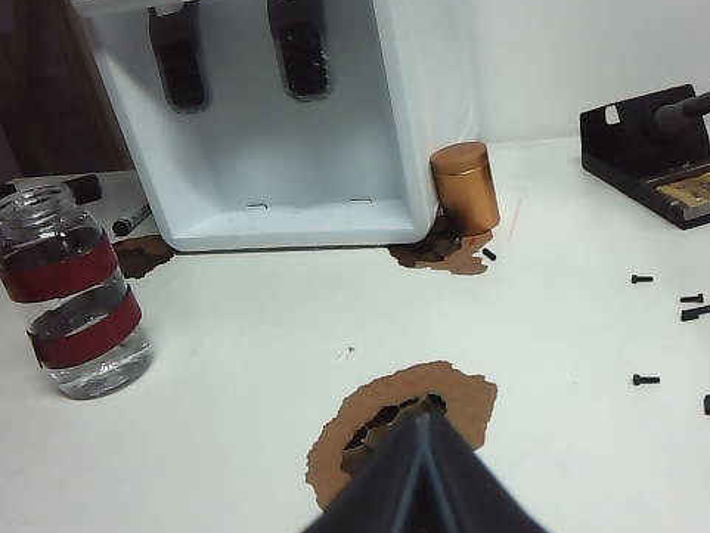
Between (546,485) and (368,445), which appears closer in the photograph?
(546,485)

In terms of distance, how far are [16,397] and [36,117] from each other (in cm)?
201.1

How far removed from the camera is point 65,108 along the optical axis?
2.193 meters

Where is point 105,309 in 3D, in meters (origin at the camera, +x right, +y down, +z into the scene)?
(-0.154, 0.026, 0.433)

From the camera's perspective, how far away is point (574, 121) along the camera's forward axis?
2.328 ft

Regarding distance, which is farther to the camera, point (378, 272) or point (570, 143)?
point (570, 143)

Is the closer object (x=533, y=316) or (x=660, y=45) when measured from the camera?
(x=533, y=316)

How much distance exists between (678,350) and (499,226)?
0.707ft

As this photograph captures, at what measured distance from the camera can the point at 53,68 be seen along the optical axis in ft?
6.984

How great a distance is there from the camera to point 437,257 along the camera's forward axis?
529mm

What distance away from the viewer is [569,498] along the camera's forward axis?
30.0cm

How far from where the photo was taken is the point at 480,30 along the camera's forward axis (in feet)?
2.272

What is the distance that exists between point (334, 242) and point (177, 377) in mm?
183

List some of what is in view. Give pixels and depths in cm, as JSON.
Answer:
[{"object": "bottle", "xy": [71, 293], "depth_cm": 41.9}]

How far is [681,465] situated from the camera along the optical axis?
0.300 metres

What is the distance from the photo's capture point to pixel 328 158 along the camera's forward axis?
0.581m

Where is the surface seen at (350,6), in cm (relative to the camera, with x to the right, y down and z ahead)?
(-0.3, -18.6, 48.0)

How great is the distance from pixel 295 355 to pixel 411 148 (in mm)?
182
